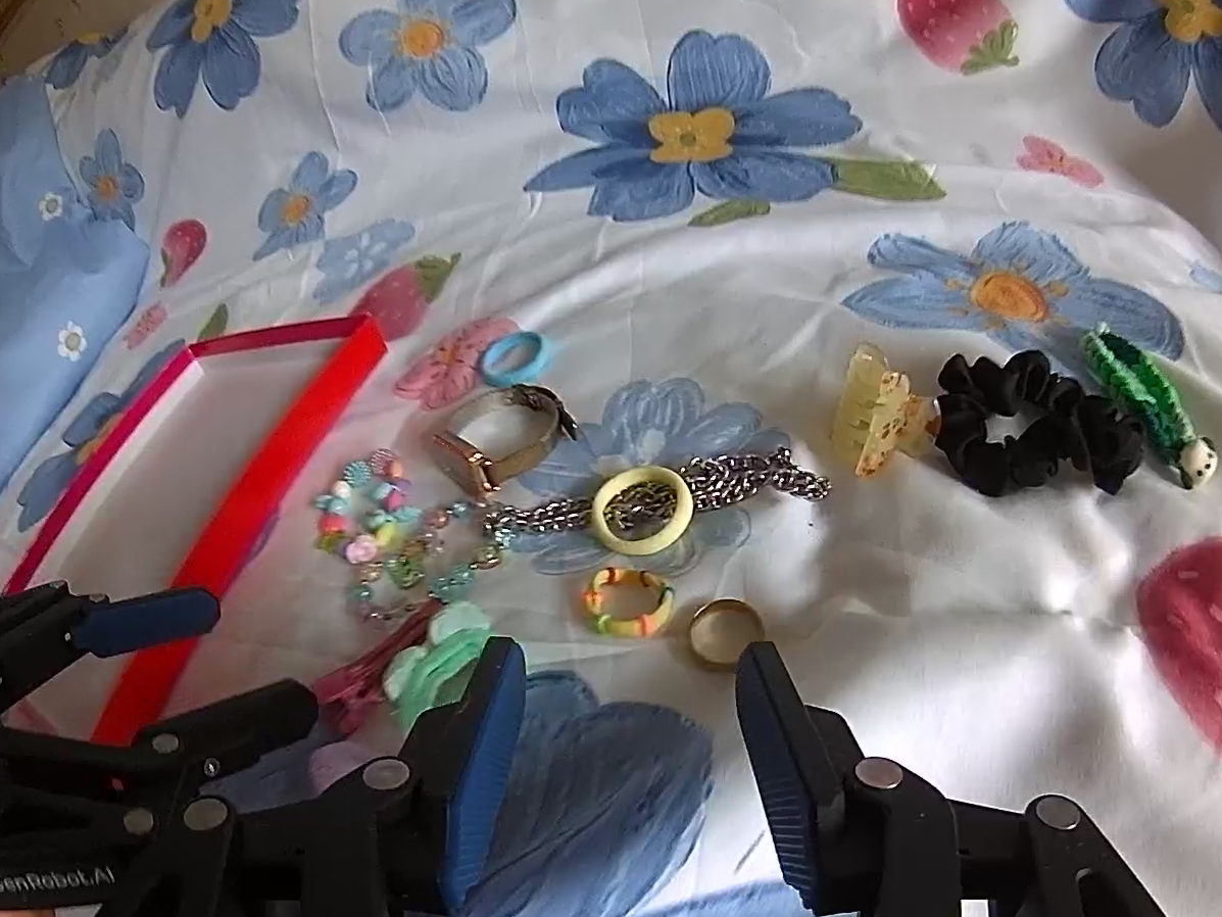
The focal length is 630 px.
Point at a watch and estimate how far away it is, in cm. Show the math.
Position in the image: (479, 471)
Edges: (446, 473), (556, 395)
Span in the image = √((556 − 446)² + (473 − 395)²) = 135 px
Physical span ≈ 6.2 cm
Depth = focal length × physical span ÷ span in the image = 630 × 6.2 ÷ 135 = 28.9 cm
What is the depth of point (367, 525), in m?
0.26
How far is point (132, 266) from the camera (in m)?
0.64
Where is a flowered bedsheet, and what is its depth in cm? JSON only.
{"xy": [791, 93], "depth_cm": 46.6}
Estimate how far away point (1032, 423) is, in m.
0.20
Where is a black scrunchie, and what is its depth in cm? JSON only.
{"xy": [1085, 430], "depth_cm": 17.2}
